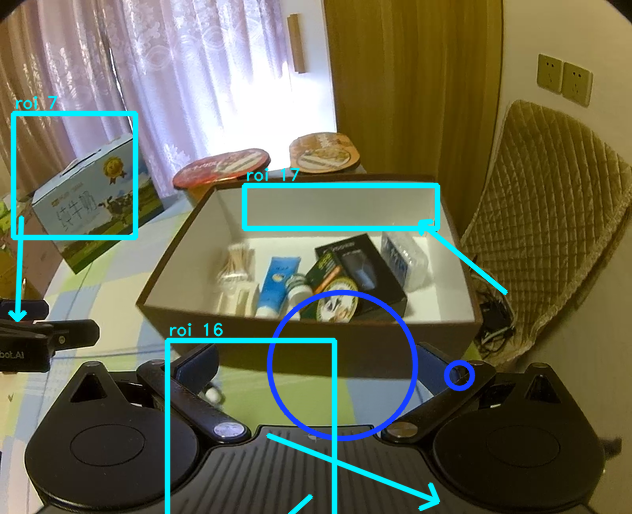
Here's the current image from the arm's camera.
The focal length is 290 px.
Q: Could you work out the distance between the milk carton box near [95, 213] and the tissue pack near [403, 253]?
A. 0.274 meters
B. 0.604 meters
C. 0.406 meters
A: B
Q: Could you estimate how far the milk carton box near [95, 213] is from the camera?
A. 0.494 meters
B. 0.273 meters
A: A
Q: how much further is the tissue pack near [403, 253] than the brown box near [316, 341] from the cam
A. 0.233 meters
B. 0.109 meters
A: B
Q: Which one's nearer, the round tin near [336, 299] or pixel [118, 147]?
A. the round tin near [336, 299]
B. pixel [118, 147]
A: A
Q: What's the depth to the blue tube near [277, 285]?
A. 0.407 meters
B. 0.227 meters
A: A
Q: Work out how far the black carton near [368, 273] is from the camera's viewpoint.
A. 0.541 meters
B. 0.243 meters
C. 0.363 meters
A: C
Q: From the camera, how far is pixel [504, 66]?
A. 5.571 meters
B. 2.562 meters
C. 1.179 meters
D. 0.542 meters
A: D
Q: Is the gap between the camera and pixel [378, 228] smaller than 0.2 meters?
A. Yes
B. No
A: B
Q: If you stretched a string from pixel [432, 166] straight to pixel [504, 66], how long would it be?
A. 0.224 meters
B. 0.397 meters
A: B
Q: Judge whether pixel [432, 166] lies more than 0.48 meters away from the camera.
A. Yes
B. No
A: A
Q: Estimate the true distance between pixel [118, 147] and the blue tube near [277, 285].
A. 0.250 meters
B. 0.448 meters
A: B
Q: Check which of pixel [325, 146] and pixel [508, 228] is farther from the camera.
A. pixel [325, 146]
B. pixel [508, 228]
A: B
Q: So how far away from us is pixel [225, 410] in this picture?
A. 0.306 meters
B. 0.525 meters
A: A
